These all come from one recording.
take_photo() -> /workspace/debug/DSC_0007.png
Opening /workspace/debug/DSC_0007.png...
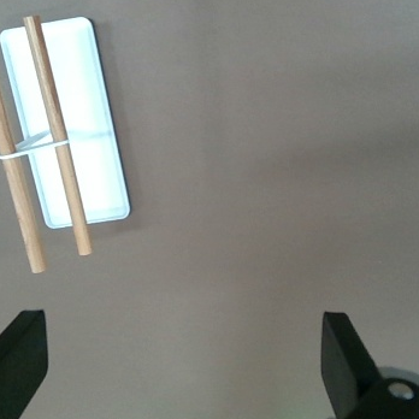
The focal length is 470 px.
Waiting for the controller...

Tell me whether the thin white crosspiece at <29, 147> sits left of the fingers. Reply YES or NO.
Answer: YES
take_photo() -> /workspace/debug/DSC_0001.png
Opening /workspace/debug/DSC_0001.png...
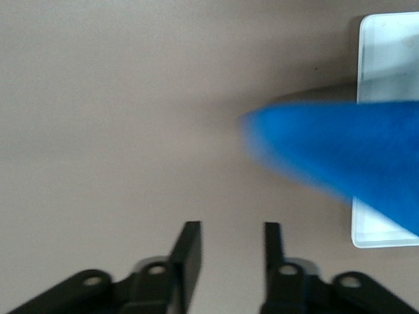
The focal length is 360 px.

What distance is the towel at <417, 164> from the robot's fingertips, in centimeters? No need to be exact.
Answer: 14 cm
